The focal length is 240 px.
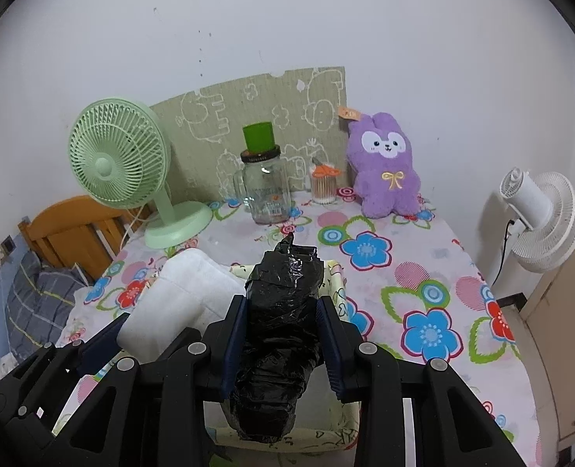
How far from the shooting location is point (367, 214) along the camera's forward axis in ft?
1.42

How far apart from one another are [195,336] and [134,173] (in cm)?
32.8

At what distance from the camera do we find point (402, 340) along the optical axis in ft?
0.75

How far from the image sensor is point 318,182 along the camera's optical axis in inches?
18.71

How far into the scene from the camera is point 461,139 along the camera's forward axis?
17.98 inches

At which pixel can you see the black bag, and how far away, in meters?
[280, 325], 0.104 meters

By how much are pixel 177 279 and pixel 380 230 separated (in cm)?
35.2

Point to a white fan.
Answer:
[540, 216]

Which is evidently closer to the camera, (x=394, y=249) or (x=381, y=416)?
(x=381, y=416)

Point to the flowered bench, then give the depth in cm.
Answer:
(432, 272), 30.2 cm

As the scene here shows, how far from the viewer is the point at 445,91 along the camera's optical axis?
1.302 ft

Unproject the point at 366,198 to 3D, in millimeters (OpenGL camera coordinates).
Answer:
(147, 66, -430)

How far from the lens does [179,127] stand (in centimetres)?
49.0

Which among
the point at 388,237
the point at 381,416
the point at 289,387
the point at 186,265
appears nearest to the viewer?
the point at 381,416

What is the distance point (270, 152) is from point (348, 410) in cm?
37.6

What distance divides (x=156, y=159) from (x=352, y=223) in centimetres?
35.8

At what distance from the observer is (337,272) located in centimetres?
20.2

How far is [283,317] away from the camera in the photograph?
0.10 m

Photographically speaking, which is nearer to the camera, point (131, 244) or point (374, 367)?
point (374, 367)

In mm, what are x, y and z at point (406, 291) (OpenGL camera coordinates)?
(159, -75, -284)
